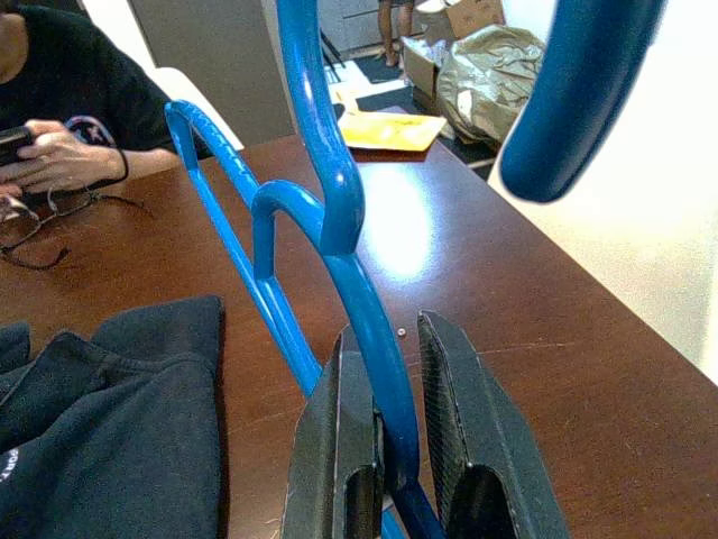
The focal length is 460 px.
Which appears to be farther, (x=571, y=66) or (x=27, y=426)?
(x=27, y=426)

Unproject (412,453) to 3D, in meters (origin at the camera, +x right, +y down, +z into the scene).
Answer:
(0.009, 0.033, 0.079)

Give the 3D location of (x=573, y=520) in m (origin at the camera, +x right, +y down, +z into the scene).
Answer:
(0.100, 0.120, 0.209)

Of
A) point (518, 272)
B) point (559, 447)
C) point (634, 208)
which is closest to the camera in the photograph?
point (559, 447)

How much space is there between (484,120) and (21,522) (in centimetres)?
165.6

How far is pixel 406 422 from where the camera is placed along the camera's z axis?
0.077 metres

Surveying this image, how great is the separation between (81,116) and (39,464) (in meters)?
0.644

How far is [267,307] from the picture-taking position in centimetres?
14.7

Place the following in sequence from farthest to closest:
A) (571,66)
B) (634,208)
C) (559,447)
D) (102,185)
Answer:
(102,185), (634,208), (559,447), (571,66)

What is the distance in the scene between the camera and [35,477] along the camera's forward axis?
0.249 metres

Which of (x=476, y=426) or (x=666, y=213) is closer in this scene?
(x=476, y=426)

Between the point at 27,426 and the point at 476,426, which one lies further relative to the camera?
the point at 27,426

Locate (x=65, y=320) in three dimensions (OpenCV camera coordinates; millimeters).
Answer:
(-264, 51, 403)

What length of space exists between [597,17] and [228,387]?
0.301 m

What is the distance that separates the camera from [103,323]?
0.339 m

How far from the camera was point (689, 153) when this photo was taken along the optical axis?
450mm

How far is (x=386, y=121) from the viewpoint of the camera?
1.926 feet

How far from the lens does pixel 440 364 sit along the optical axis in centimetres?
8.5

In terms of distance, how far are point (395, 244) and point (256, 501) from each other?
0.760 ft

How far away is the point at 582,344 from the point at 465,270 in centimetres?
10.5

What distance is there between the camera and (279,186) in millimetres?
103

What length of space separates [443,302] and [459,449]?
27.2 centimetres

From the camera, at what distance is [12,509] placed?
0.776ft
